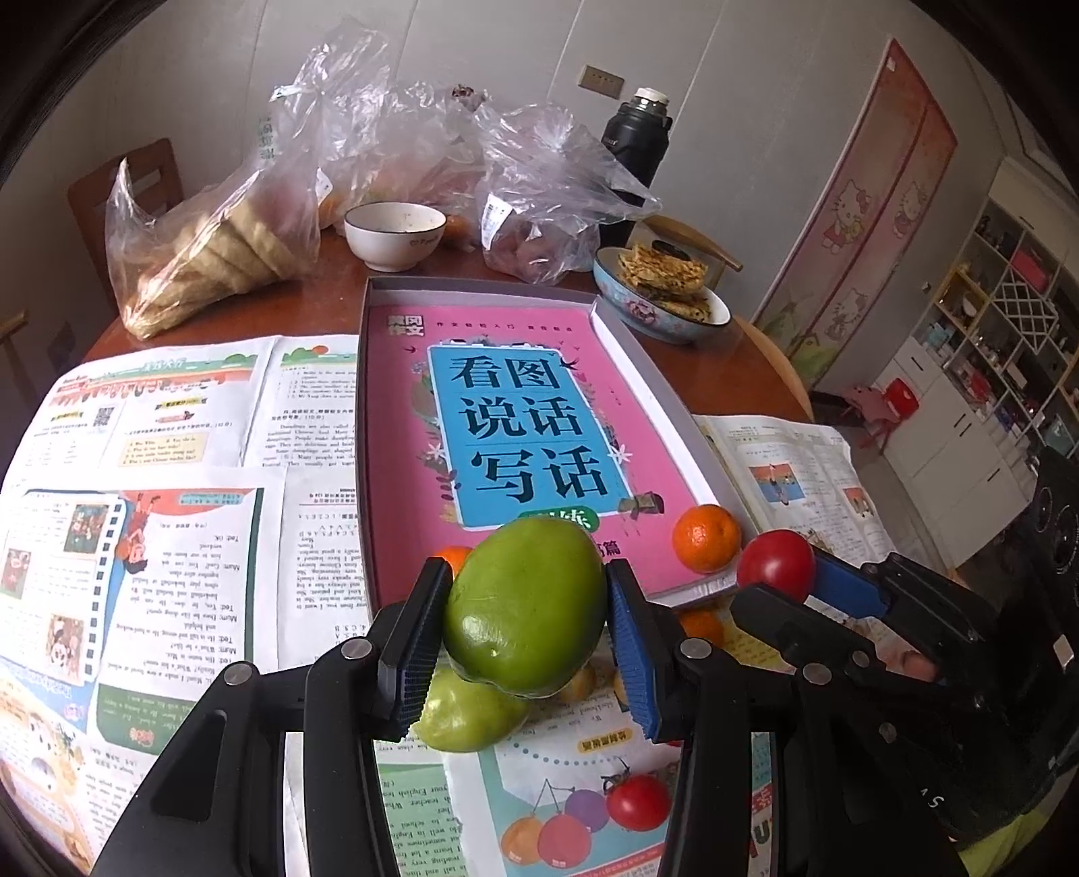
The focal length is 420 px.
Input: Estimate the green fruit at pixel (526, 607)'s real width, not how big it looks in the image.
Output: ~0.040 metres.
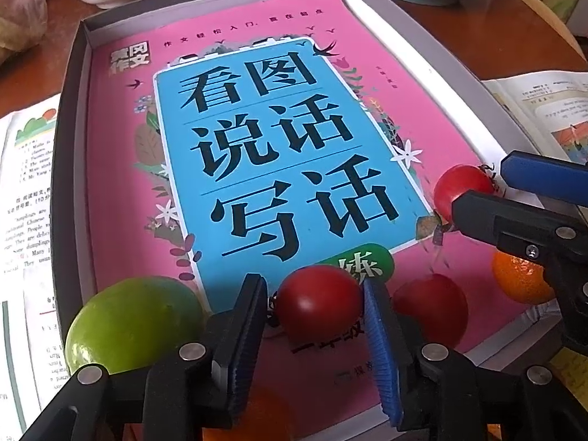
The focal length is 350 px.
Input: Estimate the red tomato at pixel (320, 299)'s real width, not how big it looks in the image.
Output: ~0.032 metres.
